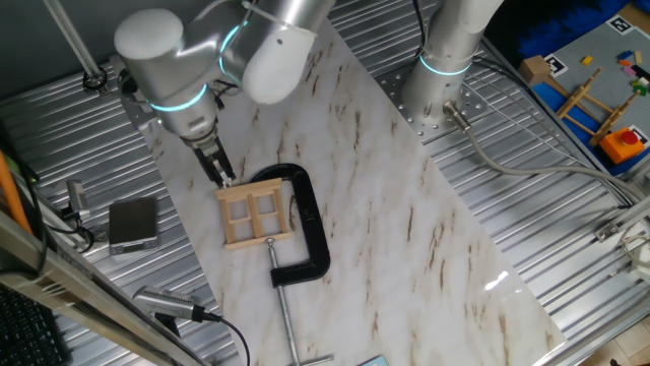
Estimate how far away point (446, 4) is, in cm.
93.8
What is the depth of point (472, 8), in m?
0.891
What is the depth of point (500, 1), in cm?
91.8
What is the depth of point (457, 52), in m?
1.014
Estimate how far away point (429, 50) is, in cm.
104.8
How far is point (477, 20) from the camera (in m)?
0.936
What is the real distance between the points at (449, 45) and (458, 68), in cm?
8.1
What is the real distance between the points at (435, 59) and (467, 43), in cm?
8.2
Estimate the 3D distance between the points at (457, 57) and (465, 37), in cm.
6.0
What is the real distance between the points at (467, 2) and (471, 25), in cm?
7.5
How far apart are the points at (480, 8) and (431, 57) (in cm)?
17.5
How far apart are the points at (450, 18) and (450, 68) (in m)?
0.136
